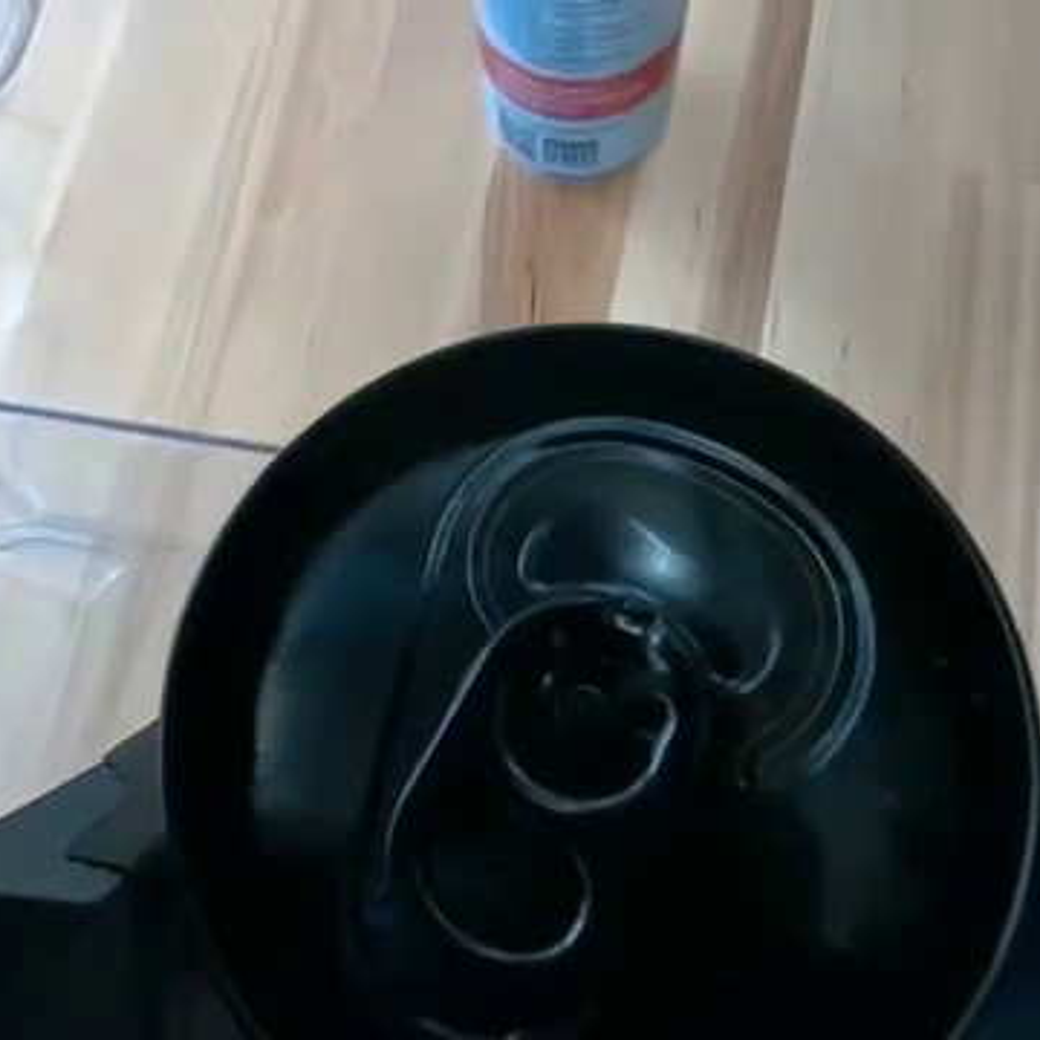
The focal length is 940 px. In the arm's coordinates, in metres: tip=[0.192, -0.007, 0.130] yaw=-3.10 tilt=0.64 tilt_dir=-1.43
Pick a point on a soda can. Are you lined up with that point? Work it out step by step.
Soda can: pixel (593, 680)
Spot straight below the gripper: (578, 690)
Offset right in the picture ≈ 0.001 m
Offset up in the picture ≈ -0.004 m
Picture right, in the arm's axes = (cos(yaw), sin(yaw)) = (cos(-3.10), sin(-3.10)) = (-0.999, -0.042)
Picture up, in the arm's axes = (-sin(yaw), cos(yaw)) = (0.042, -0.999)
Move = offset right × picture right + offset up × picture up = 0.001 × (-0.999, -0.042) + (-0.004) × (0.042, -0.999) = (-0.001, 0.004) m
Target = tip + move = (0.192, -0.007) + (-0.001, 0.004) = (0.191, -0.003) m
Length of the move = √((-0.001)² + 0.004²) = 0.004 m
Lined up (within 0.02 m)? 0.004 < 0.02, so yes
